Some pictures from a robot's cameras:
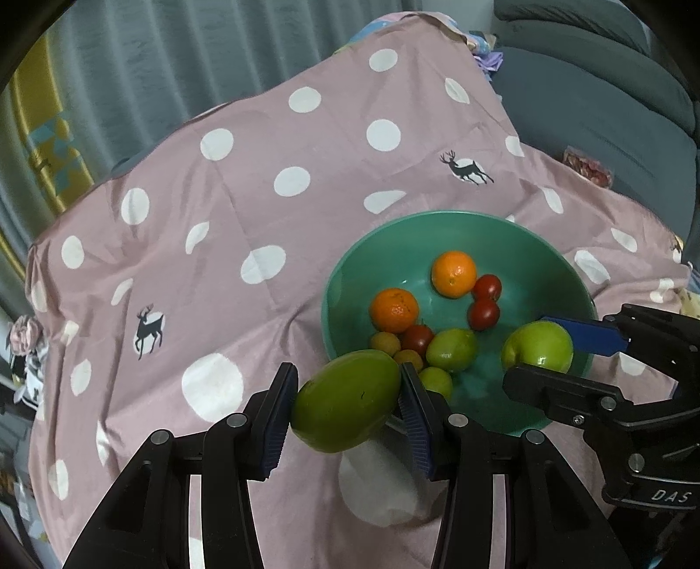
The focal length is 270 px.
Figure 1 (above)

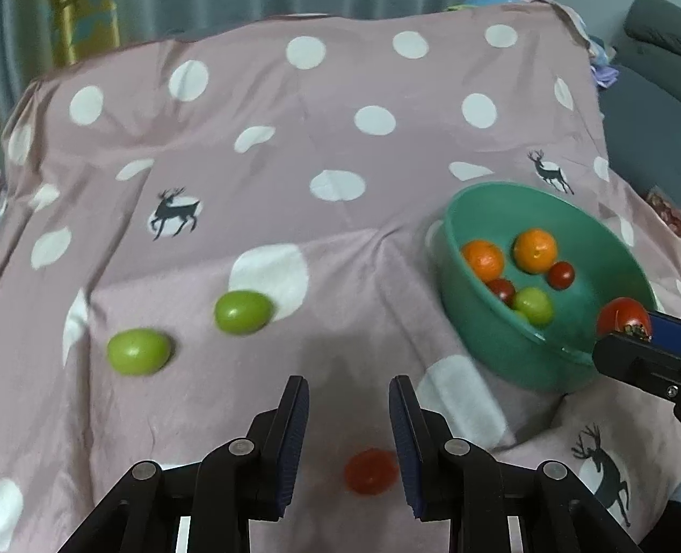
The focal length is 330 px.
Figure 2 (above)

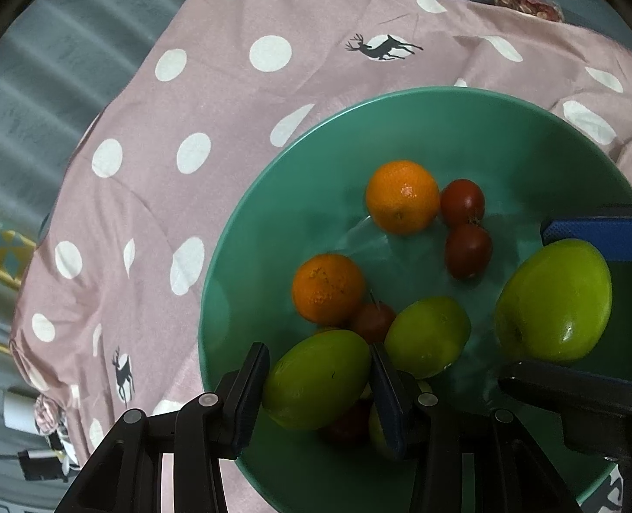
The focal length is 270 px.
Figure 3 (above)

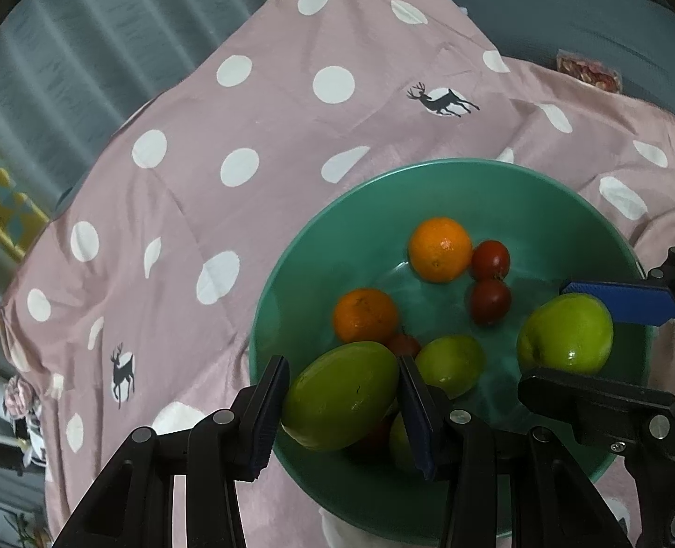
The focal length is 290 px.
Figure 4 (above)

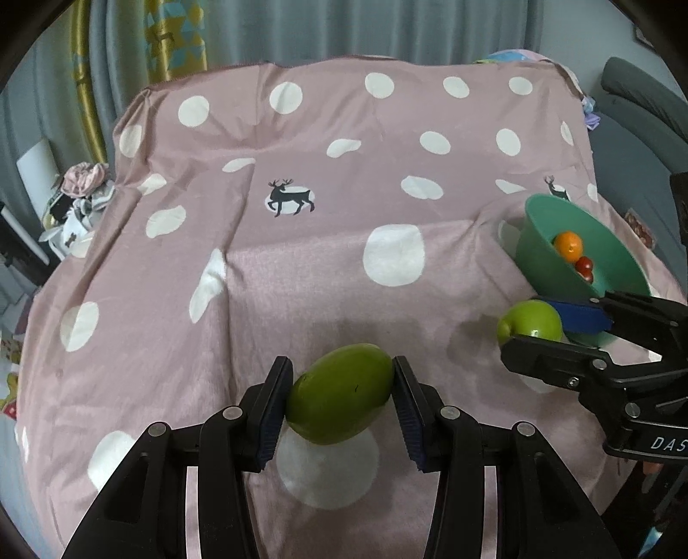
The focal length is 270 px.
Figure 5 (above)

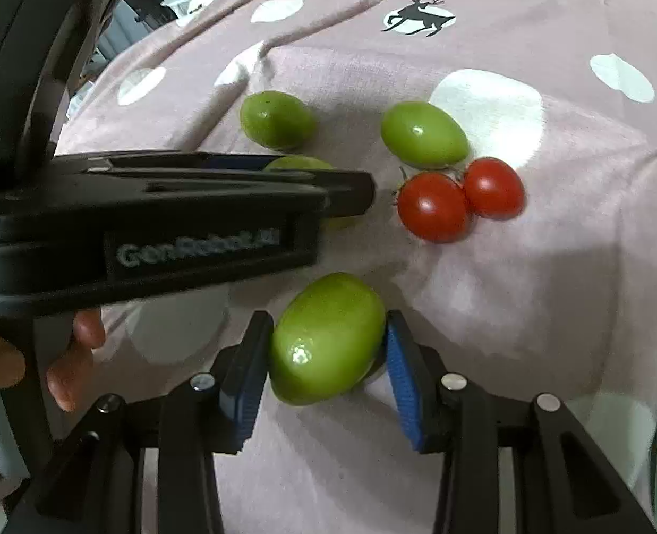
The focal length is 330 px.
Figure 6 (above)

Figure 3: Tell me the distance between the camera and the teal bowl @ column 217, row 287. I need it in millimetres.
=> It's about 133 mm away.
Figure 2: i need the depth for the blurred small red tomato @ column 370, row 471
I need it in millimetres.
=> Looks like 160 mm.
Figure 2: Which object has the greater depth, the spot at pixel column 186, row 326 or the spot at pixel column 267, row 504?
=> The spot at pixel column 186, row 326 is the more distant one.
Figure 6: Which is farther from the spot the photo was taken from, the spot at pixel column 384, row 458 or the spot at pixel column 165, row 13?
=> The spot at pixel column 165, row 13 is further.
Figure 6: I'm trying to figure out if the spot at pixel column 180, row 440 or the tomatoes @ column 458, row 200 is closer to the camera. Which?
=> That's the spot at pixel column 180, row 440.
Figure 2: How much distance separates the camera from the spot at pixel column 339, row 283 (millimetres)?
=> 271 mm, roughly.
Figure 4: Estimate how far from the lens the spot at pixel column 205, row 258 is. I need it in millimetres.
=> I'd say 336 mm.
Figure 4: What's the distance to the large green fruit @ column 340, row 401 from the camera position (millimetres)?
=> Depth: 89 mm.
